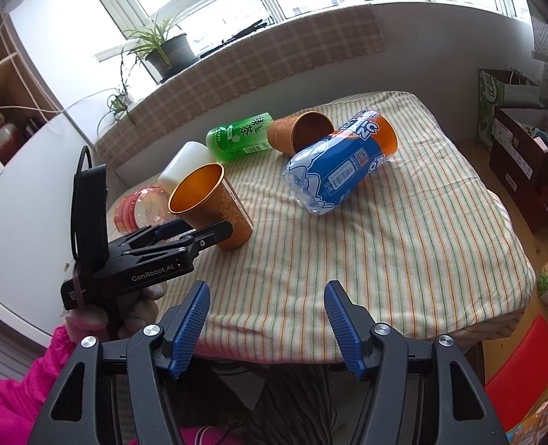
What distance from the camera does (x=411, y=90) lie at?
1.402 ft

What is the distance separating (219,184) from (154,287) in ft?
0.389

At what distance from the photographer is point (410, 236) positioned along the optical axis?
18.0cm

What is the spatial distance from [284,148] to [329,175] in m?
0.118

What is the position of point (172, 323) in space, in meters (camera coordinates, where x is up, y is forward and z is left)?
(-0.039, 0.077, 0.039)

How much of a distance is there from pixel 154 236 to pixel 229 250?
0.294 feet

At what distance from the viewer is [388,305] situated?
156mm

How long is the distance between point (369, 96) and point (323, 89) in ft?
0.472

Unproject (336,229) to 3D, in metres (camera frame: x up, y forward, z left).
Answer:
(-0.007, 0.219, -0.061)

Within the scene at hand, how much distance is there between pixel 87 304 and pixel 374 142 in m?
0.299

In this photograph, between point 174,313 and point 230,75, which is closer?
point 174,313

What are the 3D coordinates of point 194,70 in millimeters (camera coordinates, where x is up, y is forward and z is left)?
(368, 444, 190)

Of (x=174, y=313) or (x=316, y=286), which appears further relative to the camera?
(x=316, y=286)

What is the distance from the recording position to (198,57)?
53.6cm

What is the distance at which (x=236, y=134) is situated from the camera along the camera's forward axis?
0.357 metres

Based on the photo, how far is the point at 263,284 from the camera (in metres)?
0.218

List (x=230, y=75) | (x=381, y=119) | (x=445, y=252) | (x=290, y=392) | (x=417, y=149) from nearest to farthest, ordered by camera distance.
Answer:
(x=445, y=252), (x=381, y=119), (x=417, y=149), (x=290, y=392), (x=230, y=75)

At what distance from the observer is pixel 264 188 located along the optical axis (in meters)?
0.311

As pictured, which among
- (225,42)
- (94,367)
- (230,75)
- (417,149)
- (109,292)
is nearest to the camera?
(94,367)

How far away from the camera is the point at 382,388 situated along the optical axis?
0.152ft

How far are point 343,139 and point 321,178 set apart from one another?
2.02 inches

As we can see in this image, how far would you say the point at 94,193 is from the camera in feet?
0.431
